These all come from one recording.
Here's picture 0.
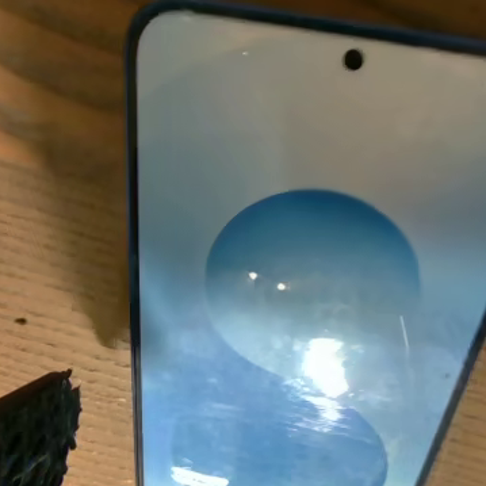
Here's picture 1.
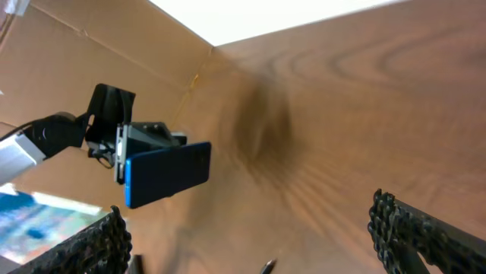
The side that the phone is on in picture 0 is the right.
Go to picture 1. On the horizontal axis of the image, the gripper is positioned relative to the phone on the right.
